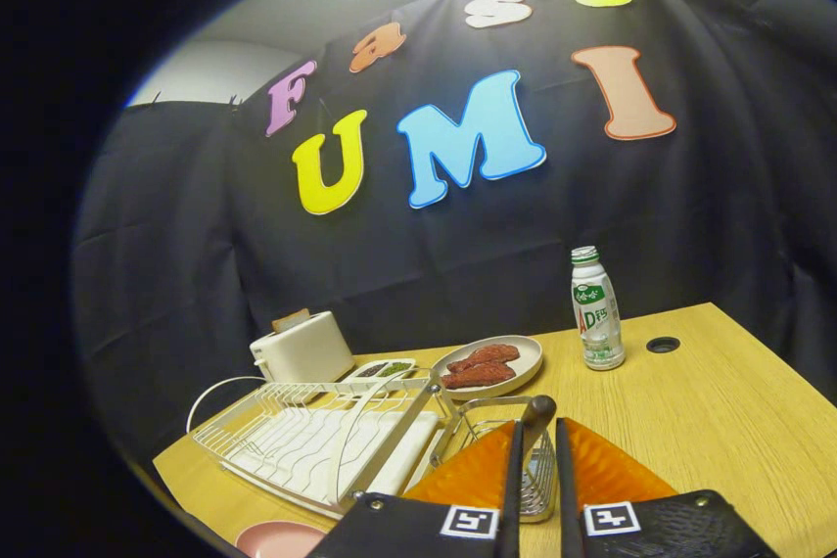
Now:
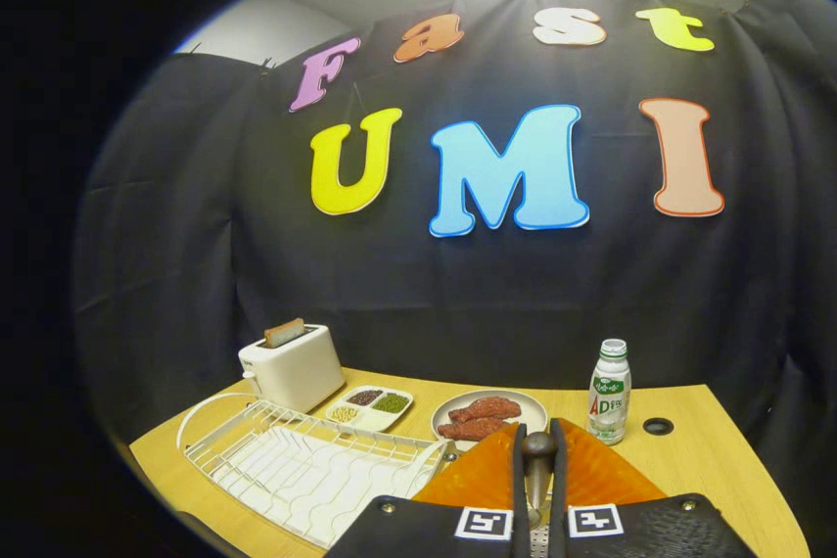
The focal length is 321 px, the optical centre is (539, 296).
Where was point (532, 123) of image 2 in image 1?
[479, 92]
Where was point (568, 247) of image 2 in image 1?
[535, 187]
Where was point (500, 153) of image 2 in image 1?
[458, 123]
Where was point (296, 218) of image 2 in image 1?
[291, 229]
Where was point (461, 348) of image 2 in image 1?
[459, 308]
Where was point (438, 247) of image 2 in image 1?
[420, 218]
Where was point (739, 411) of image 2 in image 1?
[761, 329]
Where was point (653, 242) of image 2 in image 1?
[615, 166]
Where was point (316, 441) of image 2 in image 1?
[323, 412]
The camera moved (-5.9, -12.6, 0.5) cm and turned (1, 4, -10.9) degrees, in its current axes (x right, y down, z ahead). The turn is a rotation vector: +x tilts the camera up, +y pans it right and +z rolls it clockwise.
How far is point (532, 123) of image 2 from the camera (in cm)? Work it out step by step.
Same point in image 1: (479, 92)
Lens distortion: too large to triangulate
Depth by eye ≈ 56.4 cm
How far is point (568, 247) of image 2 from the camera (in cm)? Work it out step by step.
Same point in image 1: (535, 187)
Lens distortion: too large to triangulate
Depth by eye ≈ 60.4 cm
